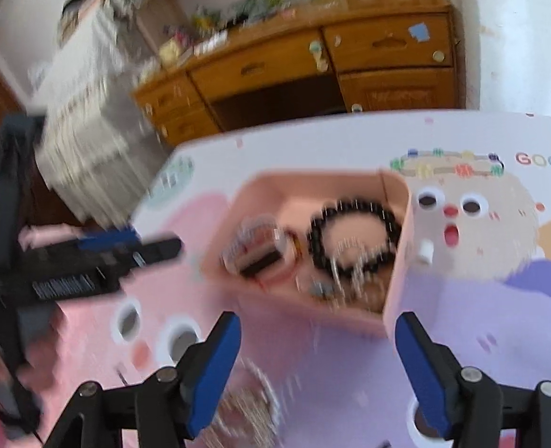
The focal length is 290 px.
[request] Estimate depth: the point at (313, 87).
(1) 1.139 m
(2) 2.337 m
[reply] (1)
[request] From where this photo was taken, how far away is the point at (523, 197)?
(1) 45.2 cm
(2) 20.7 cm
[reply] (2)
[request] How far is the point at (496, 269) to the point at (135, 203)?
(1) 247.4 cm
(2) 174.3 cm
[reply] (2)
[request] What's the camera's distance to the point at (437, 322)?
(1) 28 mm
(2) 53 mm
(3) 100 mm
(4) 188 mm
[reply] (4)
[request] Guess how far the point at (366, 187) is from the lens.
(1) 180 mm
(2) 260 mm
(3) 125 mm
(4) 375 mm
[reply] (2)
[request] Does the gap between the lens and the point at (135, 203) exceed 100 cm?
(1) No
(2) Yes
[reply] (2)
